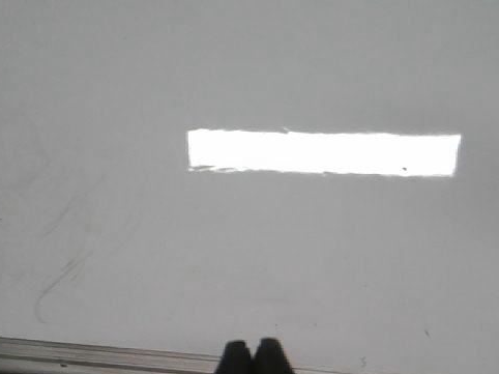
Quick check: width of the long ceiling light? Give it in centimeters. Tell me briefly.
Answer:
2.7 centimeters
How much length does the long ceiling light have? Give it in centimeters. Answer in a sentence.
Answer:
I'd guess 16.3 centimeters.
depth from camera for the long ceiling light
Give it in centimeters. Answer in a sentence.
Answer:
The long ceiling light sits about 31.0 centimeters away.
